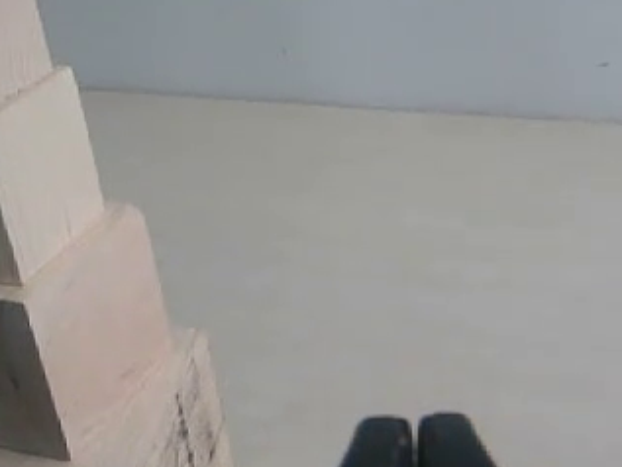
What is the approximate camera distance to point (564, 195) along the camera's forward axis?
1.934ft

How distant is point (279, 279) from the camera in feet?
1.79

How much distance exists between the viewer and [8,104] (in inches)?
10.93

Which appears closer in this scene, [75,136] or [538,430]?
[75,136]

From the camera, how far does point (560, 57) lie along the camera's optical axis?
66.3 centimetres

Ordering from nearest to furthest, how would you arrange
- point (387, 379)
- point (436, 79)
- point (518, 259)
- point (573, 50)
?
point (387, 379), point (518, 259), point (573, 50), point (436, 79)

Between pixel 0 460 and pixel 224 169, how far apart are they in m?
0.38

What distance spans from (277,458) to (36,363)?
0.15 meters

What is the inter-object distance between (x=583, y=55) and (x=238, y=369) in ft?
1.13

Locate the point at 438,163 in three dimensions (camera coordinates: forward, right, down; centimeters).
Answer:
(64.8, 8.6, -4.7)

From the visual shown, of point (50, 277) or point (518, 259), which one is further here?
point (518, 259)

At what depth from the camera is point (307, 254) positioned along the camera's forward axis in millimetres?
564

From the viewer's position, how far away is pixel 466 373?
0.45 meters

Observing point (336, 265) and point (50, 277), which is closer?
point (50, 277)

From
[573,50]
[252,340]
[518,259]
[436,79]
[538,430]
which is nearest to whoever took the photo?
[538,430]

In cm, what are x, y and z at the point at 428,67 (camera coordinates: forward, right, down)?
(70.9, 8.7, -12.3)

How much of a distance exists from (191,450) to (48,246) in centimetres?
9.7

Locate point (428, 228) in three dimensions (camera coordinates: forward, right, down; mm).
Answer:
(574, 70, -3)

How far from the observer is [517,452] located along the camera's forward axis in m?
0.40

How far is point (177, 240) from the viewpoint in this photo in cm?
60.0

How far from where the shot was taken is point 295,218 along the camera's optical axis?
1.981 feet

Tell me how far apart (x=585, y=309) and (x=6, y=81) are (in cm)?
31.2

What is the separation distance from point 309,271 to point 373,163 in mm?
139
